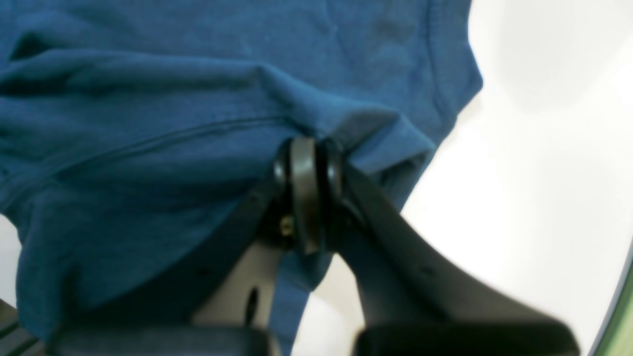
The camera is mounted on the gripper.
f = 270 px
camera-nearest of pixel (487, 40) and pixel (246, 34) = Pixel (246, 34).
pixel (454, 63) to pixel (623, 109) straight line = 5.2 inches.
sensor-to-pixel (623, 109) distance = 6.9 inches.
